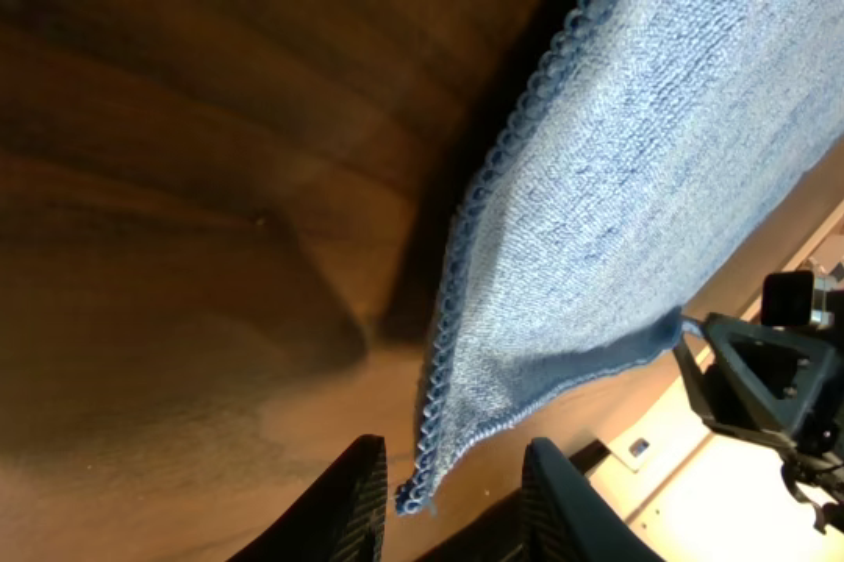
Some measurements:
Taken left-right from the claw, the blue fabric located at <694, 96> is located 6.0cm right.
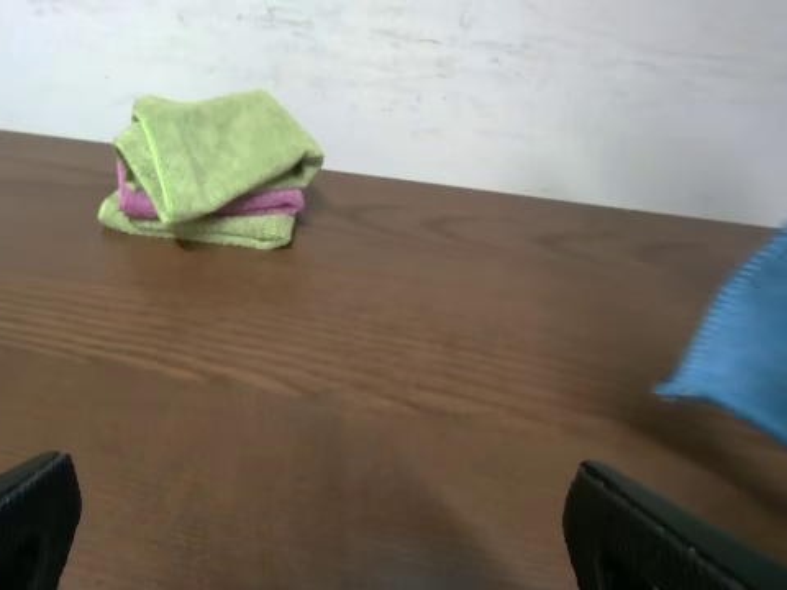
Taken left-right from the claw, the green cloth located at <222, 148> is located 8.2cm left.
